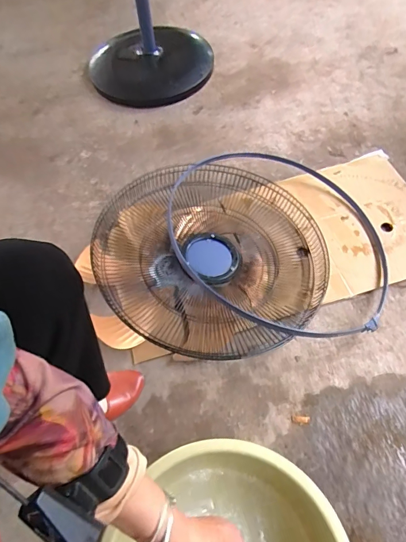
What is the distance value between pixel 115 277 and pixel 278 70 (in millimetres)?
823

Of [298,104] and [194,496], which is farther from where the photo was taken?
[298,104]

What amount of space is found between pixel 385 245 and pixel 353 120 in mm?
405

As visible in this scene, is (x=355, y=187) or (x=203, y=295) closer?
(x=203, y=295)

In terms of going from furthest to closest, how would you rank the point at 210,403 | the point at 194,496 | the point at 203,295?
the point at 203,295, the point at 210,403, the point at 194,496

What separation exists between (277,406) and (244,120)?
731mm

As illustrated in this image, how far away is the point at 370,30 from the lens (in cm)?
121.6

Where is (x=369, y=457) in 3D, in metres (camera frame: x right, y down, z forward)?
(0.279, 0.313, 0.626)

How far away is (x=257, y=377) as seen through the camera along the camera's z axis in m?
0.69

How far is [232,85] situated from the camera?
1.07m

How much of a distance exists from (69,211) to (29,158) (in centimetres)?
23.5

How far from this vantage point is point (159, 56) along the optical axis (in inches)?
41.77

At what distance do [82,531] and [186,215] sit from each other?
2.060ft

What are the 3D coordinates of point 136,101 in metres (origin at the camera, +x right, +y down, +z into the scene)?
(-0.182, -0.466, 1.035)

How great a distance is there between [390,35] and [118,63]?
0.85 meters

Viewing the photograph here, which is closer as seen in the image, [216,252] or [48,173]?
[216,252]

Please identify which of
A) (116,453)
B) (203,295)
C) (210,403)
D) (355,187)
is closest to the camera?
(116,453)

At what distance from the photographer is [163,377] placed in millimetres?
694

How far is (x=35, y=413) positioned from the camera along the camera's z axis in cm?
31.4

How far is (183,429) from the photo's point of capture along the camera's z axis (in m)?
0.66

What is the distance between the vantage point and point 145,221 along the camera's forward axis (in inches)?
31.94

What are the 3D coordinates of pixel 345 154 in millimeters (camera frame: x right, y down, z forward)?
(365, -296, 961)

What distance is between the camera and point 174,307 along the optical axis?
73.2 cm
